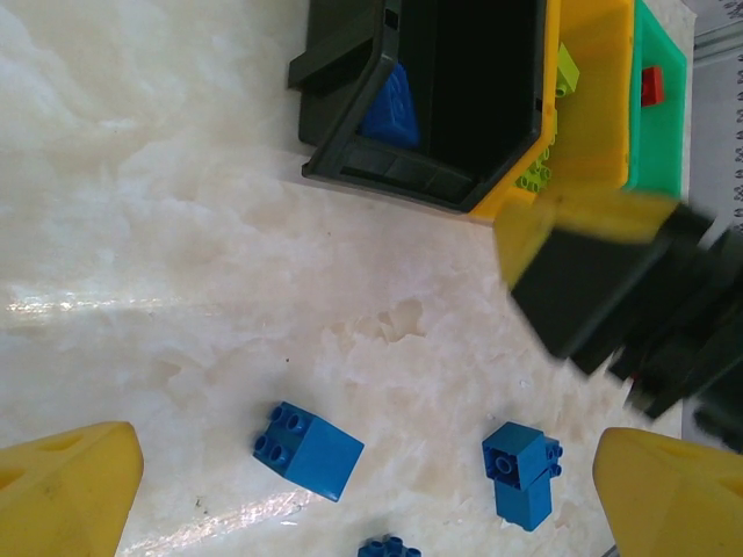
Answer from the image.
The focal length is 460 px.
| longest extent of the blue lego at (305, 449) | 4.7 cm |
| width across the blue lego at (305, 449) | 3.0 cm |
| dist the black bin at (470, 55) to the blue brick at (525, 507) | 32.9 cm |
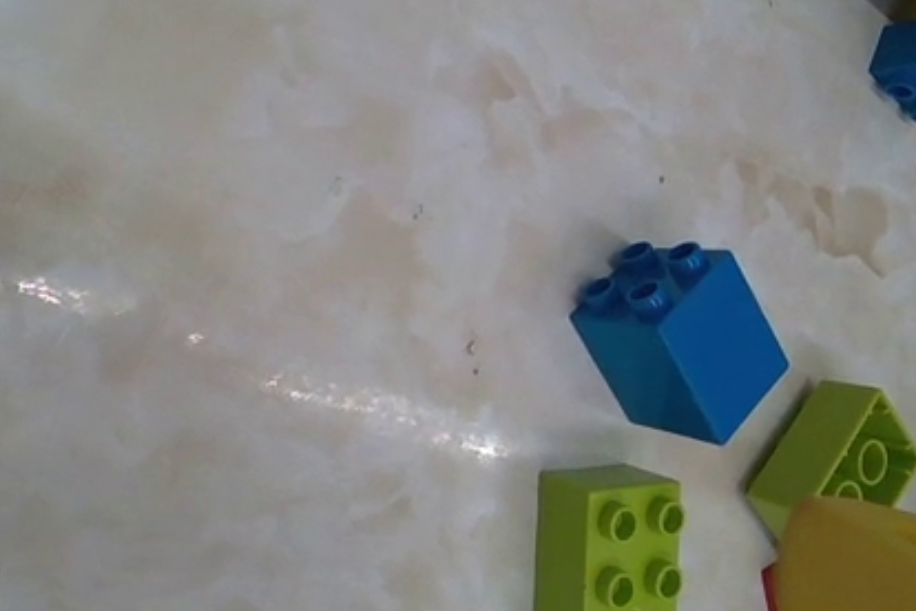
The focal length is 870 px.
| width across the blue brick at (675, 333) | 4.3 cm |
| dist the blue brick at (675, 333) to the lime brick at (607, 521) | 4.9 cm |
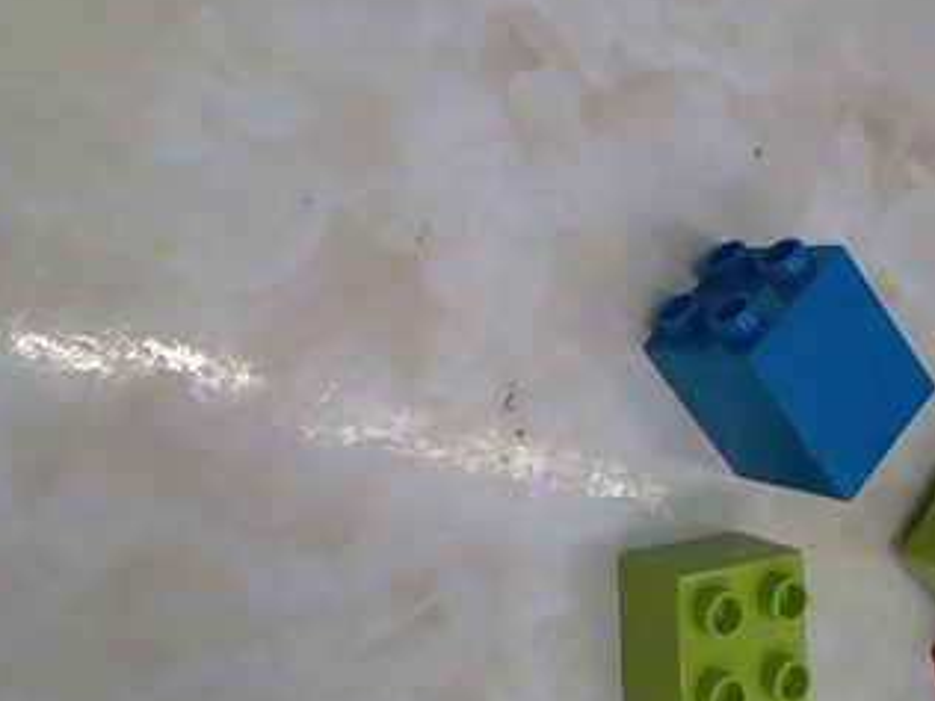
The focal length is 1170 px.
| dist the lime brick at (717, 675) to the blue brick at (782, 350) | 6.3 cm |
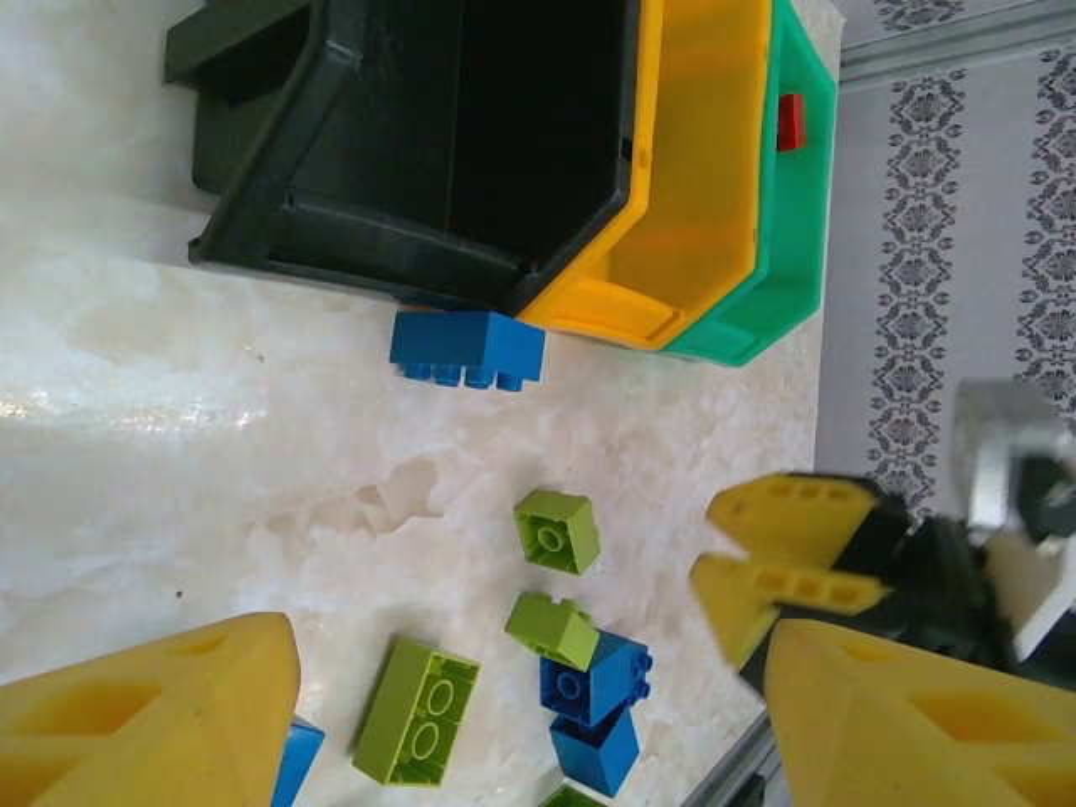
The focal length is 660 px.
| dist the black bin at (427, 152) to the blue brick at (479, 348) | 8.7 cm |
